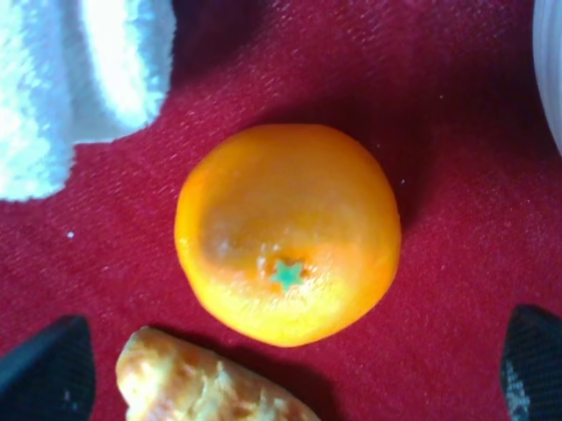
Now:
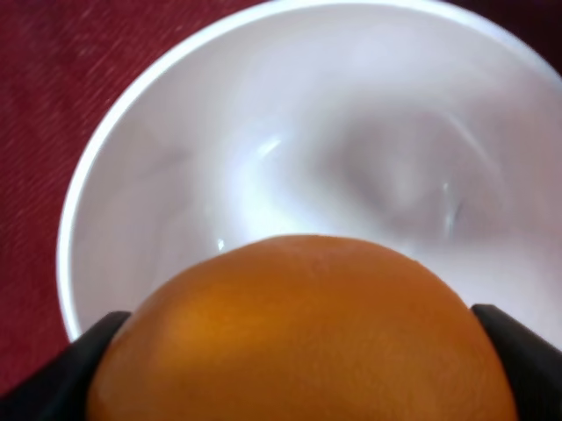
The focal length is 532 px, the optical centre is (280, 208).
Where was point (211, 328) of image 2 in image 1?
moved
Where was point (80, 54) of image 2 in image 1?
out of view
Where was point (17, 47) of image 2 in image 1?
out of view
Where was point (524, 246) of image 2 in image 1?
out of view
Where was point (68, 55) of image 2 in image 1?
out of view
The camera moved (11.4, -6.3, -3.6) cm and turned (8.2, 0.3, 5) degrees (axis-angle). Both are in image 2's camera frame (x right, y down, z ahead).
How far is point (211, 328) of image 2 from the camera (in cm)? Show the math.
In image 1: it moved, so can't triangulate
Depth ~ 8.0 cm
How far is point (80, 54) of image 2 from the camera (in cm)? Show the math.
In image 1: out of view, so can't triangulate
Depth ~ 19.7 cm
